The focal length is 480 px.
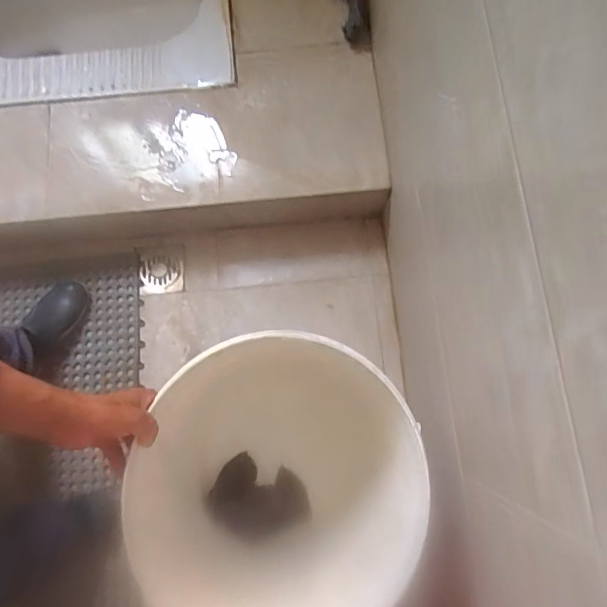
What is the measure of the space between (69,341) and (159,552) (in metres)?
0.450

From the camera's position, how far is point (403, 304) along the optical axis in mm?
798

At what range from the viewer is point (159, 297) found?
925 millimetres

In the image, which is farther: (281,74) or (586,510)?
(281,74)

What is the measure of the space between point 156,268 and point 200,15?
475mm

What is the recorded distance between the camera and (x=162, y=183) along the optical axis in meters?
0.834

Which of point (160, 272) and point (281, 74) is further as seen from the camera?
point (160, 272)

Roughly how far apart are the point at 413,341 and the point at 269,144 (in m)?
0.411

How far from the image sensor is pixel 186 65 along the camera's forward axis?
866mm

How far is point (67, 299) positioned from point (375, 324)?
56.1 cm

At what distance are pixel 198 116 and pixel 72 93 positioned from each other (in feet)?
0.760

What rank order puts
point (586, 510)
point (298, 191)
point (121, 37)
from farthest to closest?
point (121, 37)
point (298, 191)
point (586, 510)

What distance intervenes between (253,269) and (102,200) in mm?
291

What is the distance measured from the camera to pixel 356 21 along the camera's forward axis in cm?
76.4

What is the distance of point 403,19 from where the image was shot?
876mm

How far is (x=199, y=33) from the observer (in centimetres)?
85.8

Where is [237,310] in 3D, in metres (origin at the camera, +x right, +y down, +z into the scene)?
(-0.123, 0.009, 0.912)

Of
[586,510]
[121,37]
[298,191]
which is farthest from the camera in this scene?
[121,37]

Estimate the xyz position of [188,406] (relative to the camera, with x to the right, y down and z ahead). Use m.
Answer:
(-0.183, 0.160, 0.790)

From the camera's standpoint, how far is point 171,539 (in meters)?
0.664

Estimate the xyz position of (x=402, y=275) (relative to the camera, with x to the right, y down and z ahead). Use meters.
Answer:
(0.163, -0.050, 0.802)

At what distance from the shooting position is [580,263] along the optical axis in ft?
0.956

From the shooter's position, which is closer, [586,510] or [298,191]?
[586,510]
